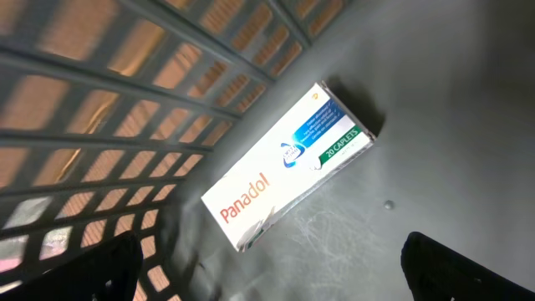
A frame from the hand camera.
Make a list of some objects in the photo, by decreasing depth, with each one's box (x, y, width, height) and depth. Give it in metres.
1. white Panadol box: [202, 84, 172, 167], 0.170 m
2. gray plastic basket: [0, 0, 346, 300], 0.120 m

